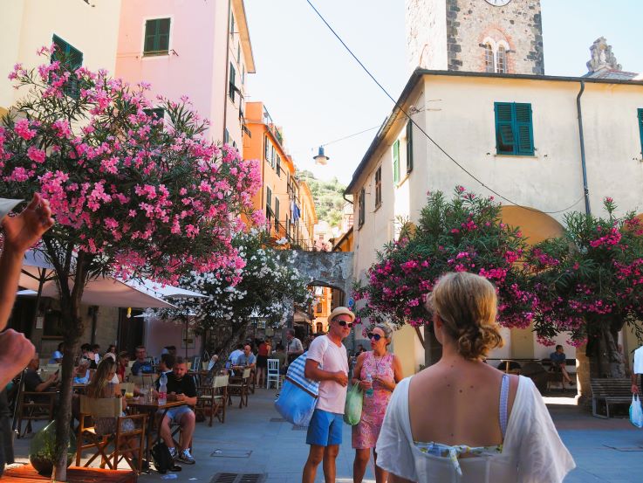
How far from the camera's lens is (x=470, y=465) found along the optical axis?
6.84ft

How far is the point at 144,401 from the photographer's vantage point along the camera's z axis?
7641mm

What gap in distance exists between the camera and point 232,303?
50.3ft

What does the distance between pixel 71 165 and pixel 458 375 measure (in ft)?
14.9

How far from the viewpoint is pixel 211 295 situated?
1513cm

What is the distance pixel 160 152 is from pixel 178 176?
32cm

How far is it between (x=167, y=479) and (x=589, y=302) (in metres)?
8.98

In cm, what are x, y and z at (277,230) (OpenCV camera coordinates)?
(-273, -71, 3659)

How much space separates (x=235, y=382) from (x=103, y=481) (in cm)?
1052

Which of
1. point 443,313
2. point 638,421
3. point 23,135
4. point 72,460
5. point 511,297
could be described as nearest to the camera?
point 443,313

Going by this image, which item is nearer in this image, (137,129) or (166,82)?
(137,129)

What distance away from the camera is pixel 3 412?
2.99 meters

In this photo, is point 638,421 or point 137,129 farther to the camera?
point 638,421

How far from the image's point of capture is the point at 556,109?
16.4m

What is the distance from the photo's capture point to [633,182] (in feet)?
53.3

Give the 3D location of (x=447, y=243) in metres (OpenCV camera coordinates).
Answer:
(2.65, 0.04, 12.34)

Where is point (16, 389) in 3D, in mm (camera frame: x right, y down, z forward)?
(-5120, 2472, 9805)

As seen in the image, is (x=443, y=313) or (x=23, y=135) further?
(x=23, y=135)

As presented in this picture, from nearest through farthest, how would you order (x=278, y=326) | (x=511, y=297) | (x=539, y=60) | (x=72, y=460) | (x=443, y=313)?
(x=443, y=313) < (x=72, y=460) < (x=511, y=297) < (x=278, y=326) < (x=539, y=60)

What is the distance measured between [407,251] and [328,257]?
16.0m

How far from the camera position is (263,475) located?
7.13 m

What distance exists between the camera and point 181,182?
578 cm

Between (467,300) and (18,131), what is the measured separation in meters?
4.53
